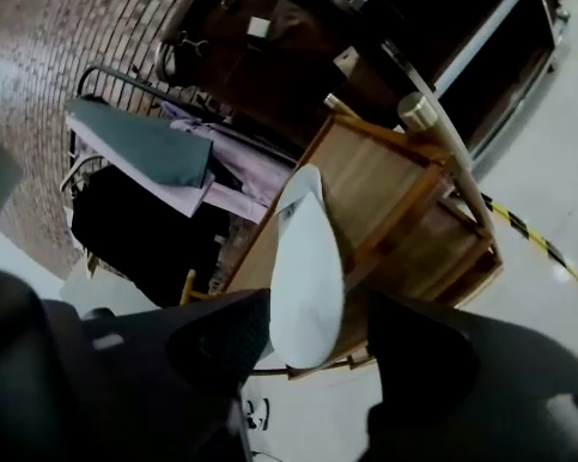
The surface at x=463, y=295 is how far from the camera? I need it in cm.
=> 41.0 centimetres
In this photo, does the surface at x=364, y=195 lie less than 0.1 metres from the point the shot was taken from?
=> nope
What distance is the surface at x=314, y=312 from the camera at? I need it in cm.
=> 12.7 centimetres
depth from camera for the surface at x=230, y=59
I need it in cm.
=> 26.9 centimetres
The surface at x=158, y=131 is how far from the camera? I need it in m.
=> 0.333 metres
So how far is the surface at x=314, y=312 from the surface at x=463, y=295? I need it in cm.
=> 61.4 centimetres
